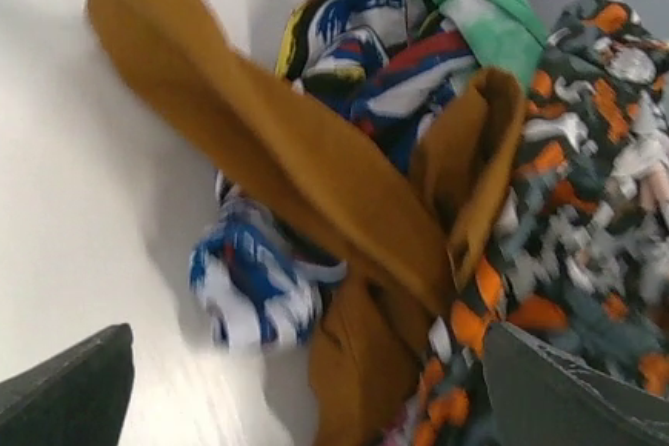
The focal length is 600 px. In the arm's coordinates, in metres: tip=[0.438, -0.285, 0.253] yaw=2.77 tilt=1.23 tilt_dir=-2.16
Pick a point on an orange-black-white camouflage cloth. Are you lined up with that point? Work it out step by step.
Orange-black-white camouflage cloth: at (655, 269)
Spot straight below the gripper: (87, 393)
Error right in the image ≈ 0.260 m
Error up in the image ≈ 0.065 m
Image right, in the arm's axes = (cos(yaw), sin(yaw)) = (cos(2.77), sin(2.77)) = (-0.932, 0.363)
Image up, in the arm's axes = (-sin(yaw), cos(yaw)) = (-0.363, -0.932)
Move = error right · image right + error up · image up = 0.260 · (-0.932, 0.363) + 0.065 · (-0.363, -0.932) = (-0.266, 0.034) m
Target = tip + move = (0.438, -0.285) + (-0.266, 0.034) = (0.172, -0.251) m
Distance to move = √((-0.266)² + 0.034²) = 0.268 m
Lined up (within 0.02 m)? 0.268 ≥ 0.02, so no
